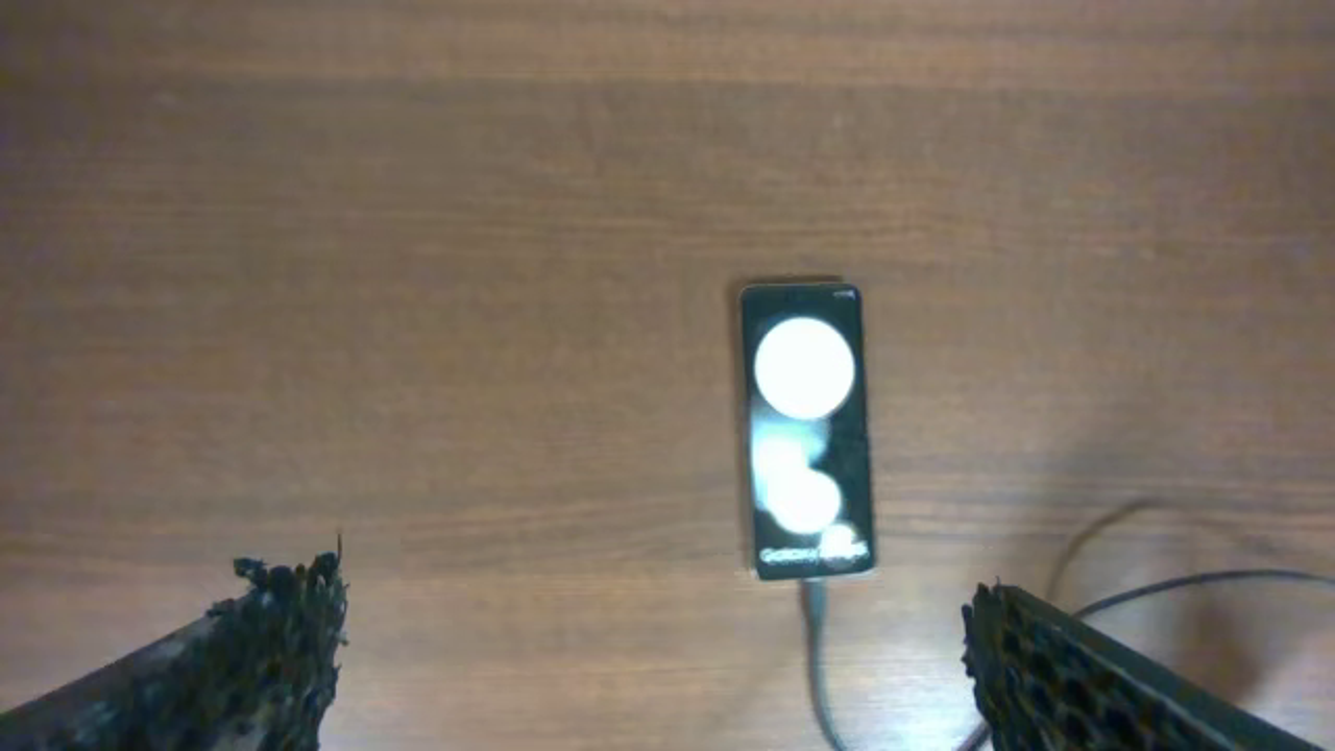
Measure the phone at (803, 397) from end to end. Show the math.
Actual span ≈ 16.6 cm
Opposite edges: (797, 284), (815, 577)
Span in pixels = √((815 − 797)² + (577 − 284)²) = 294 px
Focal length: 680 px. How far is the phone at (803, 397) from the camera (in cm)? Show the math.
Distance from the camera = focal length × actual span / span in pixels = 680 × 16.6 / 294 = 38.4 cm
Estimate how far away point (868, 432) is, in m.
0.391
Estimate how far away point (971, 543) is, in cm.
39.2
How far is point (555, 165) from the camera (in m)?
0.388
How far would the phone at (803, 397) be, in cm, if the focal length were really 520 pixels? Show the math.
Distance from the camera = focal length × actual span / span in pixels = 520 × 16.6 / 294 = 29.4 cm
